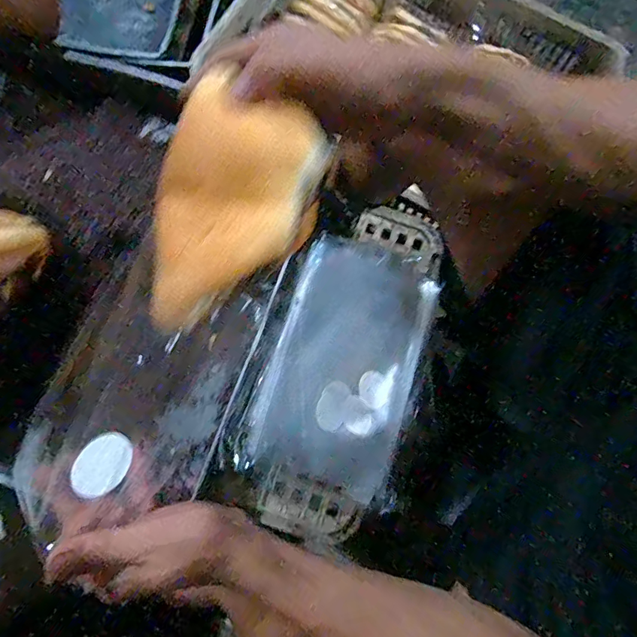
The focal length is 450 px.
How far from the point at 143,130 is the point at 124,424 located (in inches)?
15.20

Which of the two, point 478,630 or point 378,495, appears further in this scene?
point 378,495

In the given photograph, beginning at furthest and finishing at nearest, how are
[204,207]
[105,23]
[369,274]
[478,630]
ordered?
[105,23] → [369,274] → [478,630] → [204,207]

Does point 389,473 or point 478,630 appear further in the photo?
point 389,473

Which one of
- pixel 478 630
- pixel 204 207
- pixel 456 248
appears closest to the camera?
pixel 204 207

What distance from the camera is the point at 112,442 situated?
28.6 cm

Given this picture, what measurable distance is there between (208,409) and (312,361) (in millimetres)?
135

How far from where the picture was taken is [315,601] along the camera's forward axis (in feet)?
0.953

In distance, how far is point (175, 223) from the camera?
0.822 ft

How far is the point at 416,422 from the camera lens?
1.523 feet

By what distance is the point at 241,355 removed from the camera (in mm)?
520

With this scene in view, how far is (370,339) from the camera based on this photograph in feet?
1.625

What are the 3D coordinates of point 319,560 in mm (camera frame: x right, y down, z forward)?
(1, 167, 308)

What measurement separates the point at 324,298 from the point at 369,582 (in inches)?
11.23

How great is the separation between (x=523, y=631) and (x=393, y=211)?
451 millimetres

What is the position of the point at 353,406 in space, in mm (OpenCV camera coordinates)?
(37, 93, 472)

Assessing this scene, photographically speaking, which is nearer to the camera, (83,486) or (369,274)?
(83,486)

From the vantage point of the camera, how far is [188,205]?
0.821ft

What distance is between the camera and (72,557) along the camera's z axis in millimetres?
247

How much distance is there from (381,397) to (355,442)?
5.4cm

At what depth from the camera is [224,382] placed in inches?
20.39

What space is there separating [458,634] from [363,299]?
1.036 ft

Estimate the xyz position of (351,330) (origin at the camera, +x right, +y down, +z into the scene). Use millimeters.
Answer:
(36, 14, 498)
